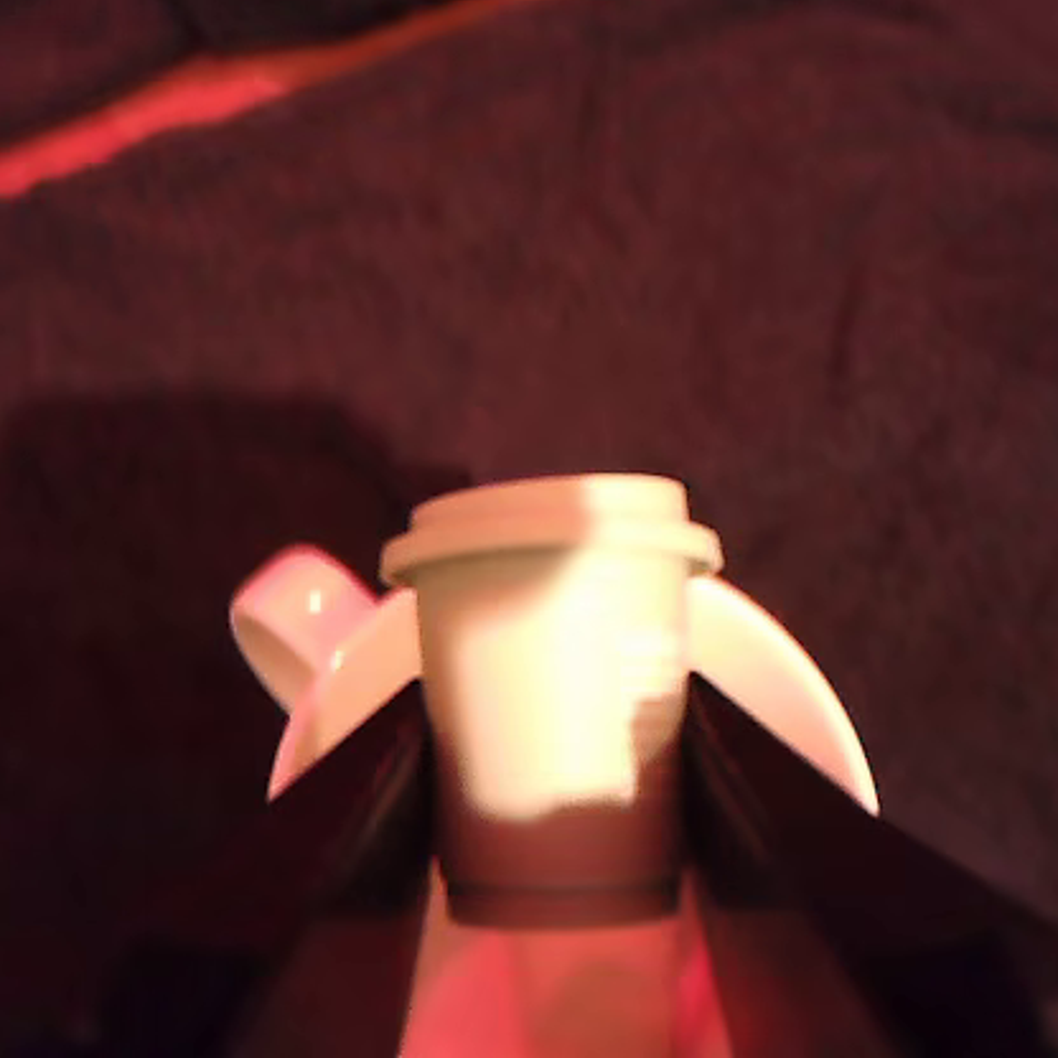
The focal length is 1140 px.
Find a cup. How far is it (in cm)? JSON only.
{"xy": [545, 581], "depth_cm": 10.6}
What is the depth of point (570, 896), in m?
0.101
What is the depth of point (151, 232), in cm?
31.3
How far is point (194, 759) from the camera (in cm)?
23.4
